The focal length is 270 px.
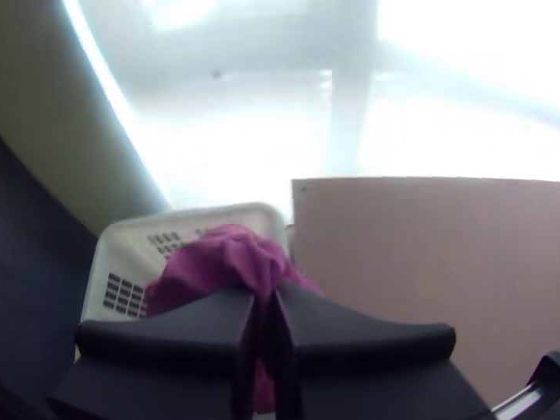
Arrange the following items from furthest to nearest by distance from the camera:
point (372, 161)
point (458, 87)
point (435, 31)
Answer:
point (372, 161), point (458, 87), point (435, 31)

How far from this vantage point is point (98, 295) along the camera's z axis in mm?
435

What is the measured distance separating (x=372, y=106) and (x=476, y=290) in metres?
0.436

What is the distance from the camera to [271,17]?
1.282 feet

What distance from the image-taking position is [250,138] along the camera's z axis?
624mm

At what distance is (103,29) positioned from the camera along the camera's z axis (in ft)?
1.172

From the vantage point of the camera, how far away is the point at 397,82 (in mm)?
490

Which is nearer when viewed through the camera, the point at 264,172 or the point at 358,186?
the point at 358,186

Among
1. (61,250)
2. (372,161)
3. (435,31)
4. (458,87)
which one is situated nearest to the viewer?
(435,31)

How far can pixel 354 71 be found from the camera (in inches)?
18.81

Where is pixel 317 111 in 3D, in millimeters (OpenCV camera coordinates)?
(85, -216, 560)

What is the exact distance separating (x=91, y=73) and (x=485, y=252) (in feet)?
3.002

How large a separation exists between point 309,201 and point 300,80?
246 mm

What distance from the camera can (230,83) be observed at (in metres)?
0.502

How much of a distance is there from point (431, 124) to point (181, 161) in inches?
25.85

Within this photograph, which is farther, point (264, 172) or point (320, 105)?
point (264, 172)

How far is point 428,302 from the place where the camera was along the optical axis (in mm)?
375

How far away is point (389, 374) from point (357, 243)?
42.5 cm

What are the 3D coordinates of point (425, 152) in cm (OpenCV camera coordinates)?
(39.3, -15.5, 63.9)

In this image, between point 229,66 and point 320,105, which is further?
point 320,105

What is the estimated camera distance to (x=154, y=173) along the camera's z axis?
2.353ft

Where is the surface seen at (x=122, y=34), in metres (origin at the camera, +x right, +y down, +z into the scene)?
(-0.304, -0.352, 0.379)

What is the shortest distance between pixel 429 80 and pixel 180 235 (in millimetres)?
635
